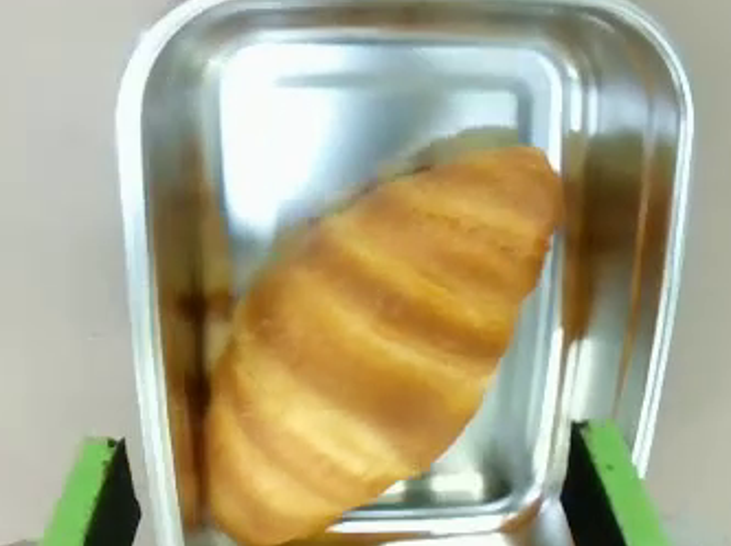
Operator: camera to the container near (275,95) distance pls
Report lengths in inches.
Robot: The camera is 8.2 in from the container near (275,95).
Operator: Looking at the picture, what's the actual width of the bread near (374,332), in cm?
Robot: I'd estimate 6.6 cm.
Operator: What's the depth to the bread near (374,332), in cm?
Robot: Roughly 19.3 cm.
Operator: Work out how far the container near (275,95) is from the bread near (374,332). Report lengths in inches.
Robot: approx 2.7 in
